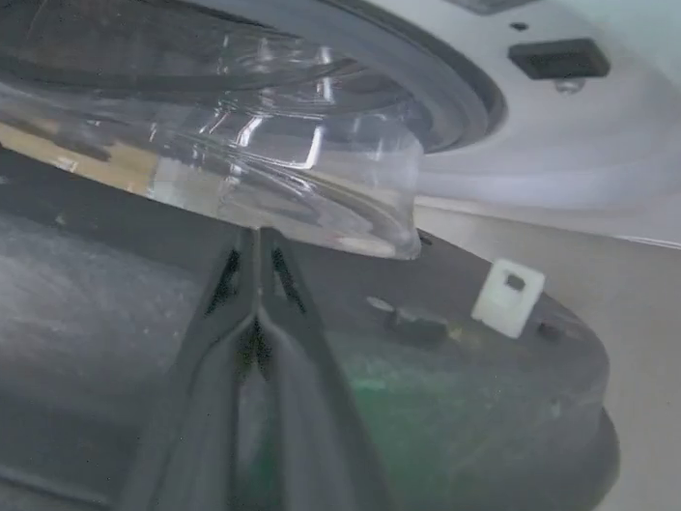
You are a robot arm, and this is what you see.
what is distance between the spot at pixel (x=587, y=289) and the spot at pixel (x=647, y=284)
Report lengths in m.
0.055 metres

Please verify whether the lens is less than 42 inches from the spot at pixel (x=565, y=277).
yes

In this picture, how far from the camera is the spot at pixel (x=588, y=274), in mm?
Around 591 millimetres.

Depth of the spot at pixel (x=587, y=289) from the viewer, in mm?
That's 590 millimetres.

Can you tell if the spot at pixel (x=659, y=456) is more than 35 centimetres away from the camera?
yes

